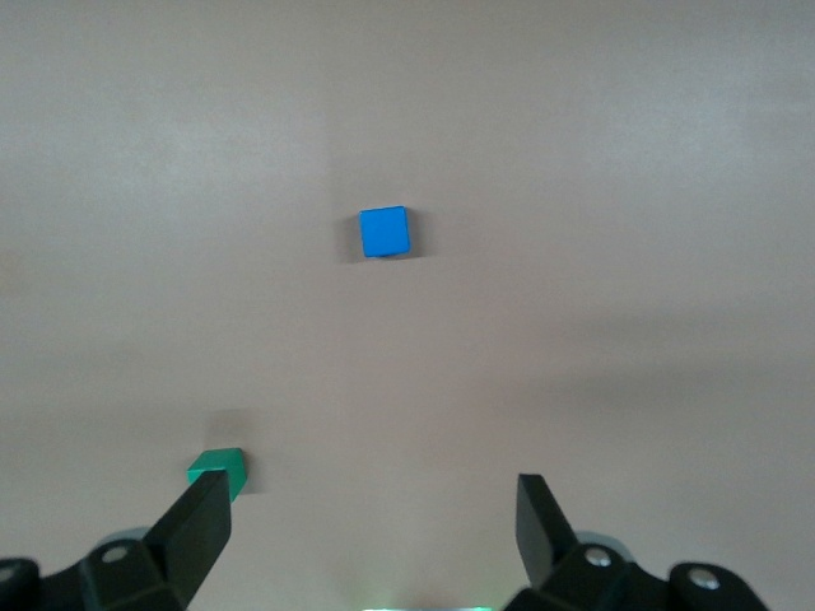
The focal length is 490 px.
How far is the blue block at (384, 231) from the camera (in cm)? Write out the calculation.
Actual size ≈ 4.9 cm
Endpoints: (382, 209), (388, 256)
Size in pixels = sqrt((388 - 382)^2 + (256 - 209)^2) = 47 px
Distance = focal length * actual size / size in pixels = 490 * 4.9 / 47 = 51.1 cm
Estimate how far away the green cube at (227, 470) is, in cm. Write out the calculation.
Actual size ≈ 6.5 cm
Endpoints: (198, 458), (246, 479)
Size in pixels = sqrt((246 - 198)^2 + (479 - 458)^2) = 52 px
Distance = focal length * actual size / size in pixels = 490 * 6.5 / 52 = 61.2 cm
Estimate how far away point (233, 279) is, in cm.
58.6
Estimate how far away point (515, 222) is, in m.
0.567
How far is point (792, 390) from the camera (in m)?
0.602
